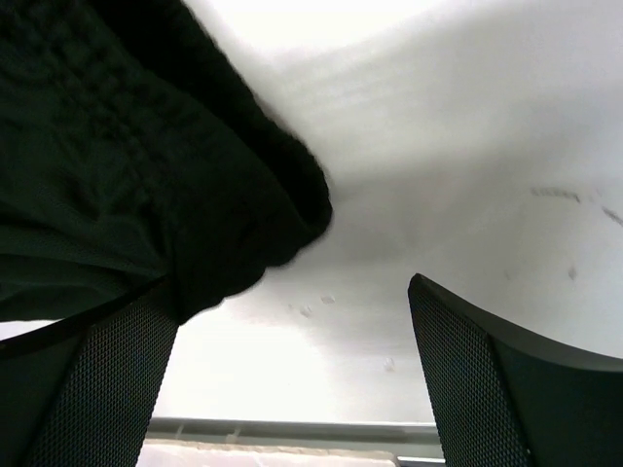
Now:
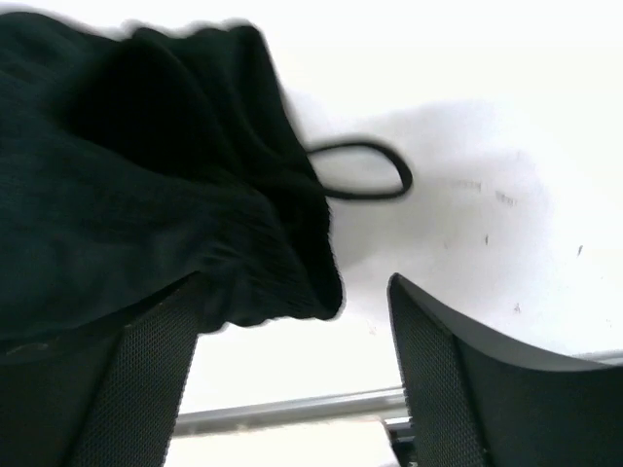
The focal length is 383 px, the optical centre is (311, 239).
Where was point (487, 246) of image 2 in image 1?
[572, 281]
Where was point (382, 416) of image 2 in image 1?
[395, 453]
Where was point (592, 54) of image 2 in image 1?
out of view
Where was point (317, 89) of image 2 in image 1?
[321, 24]
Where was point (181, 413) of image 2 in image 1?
[166, 414]
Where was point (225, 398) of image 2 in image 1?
[212, 408]
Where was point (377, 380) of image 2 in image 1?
[394, 414]
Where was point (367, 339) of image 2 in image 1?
[382, 372]
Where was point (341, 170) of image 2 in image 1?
[356, 158]
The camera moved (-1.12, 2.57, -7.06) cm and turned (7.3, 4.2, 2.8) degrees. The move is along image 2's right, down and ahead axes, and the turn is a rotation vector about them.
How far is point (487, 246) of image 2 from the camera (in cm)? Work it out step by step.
Match in image 1: (572, 281)
Lens distortion: small
Corrected for the turn = (572, 281) rotated by (-7.3, -4.2, -2.8) degrees = (540, 316)
Shift in y = 316 - 246 = 70 px
Pixels from centre = 316 - 239 = 77 px
Depth = (focal length * move down - pixels from centre * move ahead) / shift = (383 * 2.57 - 77 * (-7.06)) / 70 = (984.31 - (-543.62)) / 70 = 1527.93 / 70 = 21.8 cm
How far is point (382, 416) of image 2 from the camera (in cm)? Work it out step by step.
Match in image 1: (395, 453)
Lens distortion: small
Corrected for the turn = (395, 453) rotated by (-7.3, -4.2, -2.8) degrees = (384, 514)
Shift in y = 514 - 416 = 98 px
Pixels from centre = 514 - 239 = 275 px
Depth = (focal length * move down - pixels from centre * move ahead) / shift = (383 * 2.57 - 275 * (-7.06)) / 98 = (984.31 - (-1941.5)) / 98 = 2925.81 / 98 = 29.9 cm
